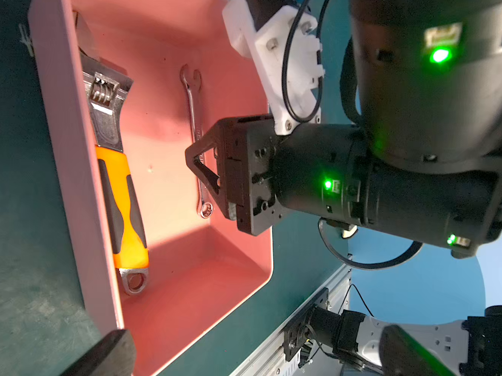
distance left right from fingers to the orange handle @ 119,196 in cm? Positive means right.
-10.9
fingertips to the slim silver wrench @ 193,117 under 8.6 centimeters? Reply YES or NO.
NO
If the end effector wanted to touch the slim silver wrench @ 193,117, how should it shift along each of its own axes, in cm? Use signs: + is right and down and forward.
-6.8, -2.1, 19.5
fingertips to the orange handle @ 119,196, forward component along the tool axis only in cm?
10.7
